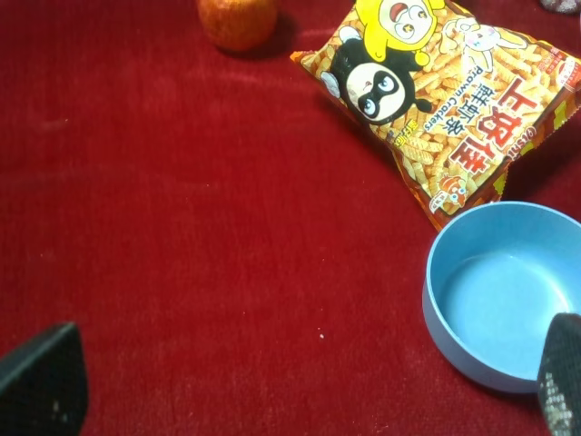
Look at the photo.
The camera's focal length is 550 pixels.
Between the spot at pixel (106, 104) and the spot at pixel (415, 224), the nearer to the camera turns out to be the spot at pixel (415, 224).
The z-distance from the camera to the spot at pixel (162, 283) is 39.8 centimetres.
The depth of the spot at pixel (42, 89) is 49.7 centimetres.
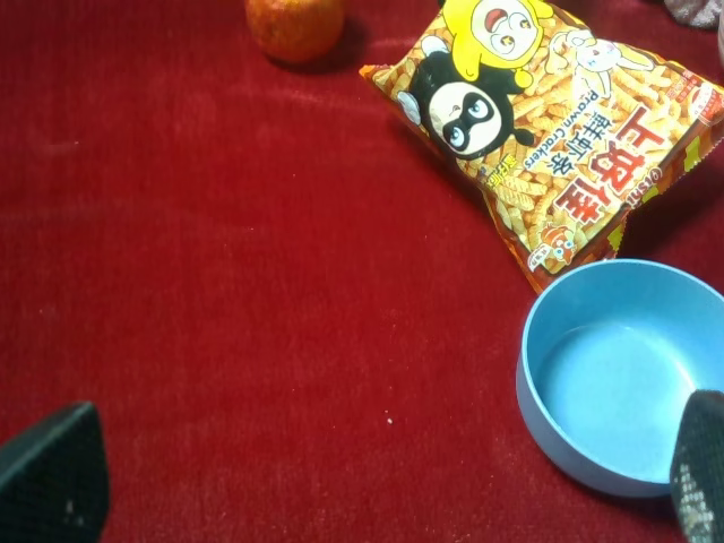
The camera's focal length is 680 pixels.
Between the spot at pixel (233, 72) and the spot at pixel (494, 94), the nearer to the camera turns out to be the spot at pixel (494, 94).
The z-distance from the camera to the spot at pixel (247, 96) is 49.7 centimetres.
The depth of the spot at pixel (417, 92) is 39.9 centimetres.
